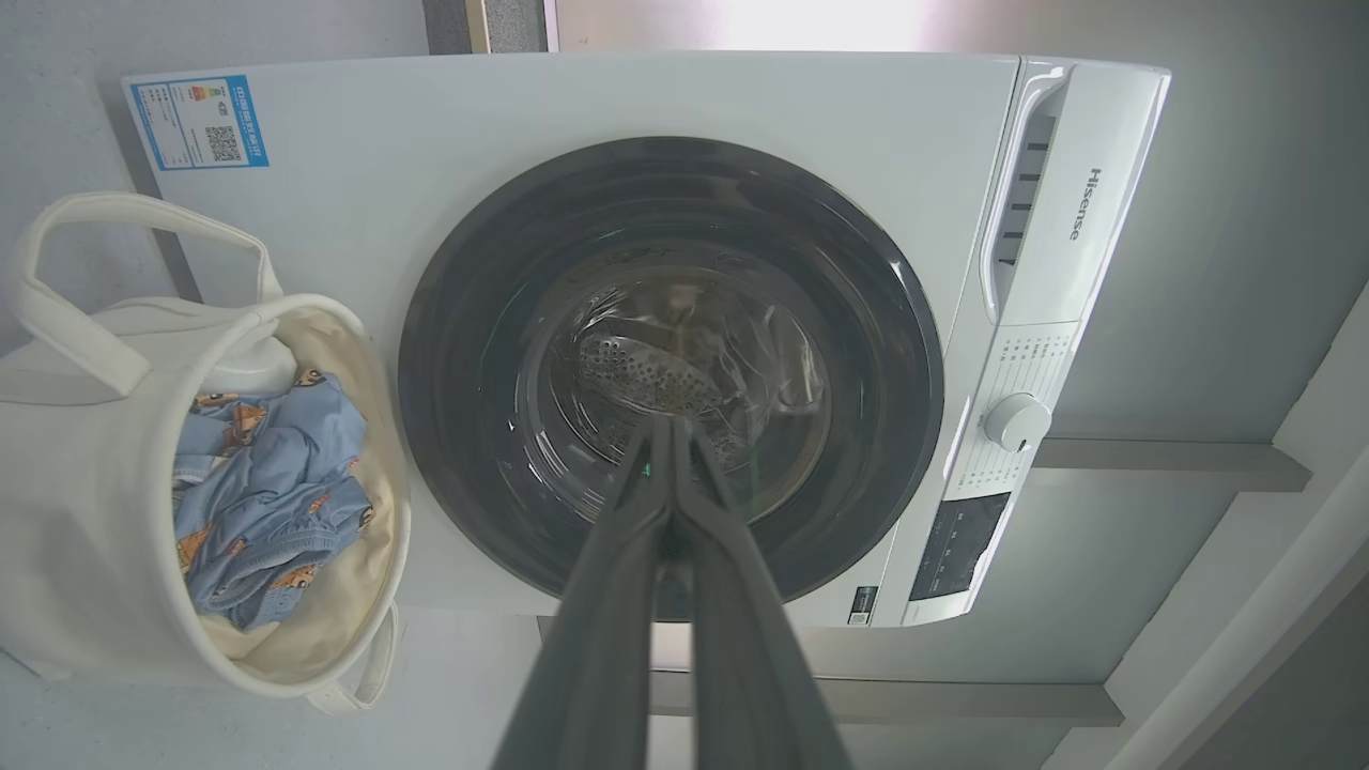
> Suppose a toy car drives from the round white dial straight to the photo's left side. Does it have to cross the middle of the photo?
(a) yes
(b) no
a
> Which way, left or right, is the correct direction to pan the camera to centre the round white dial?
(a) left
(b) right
b
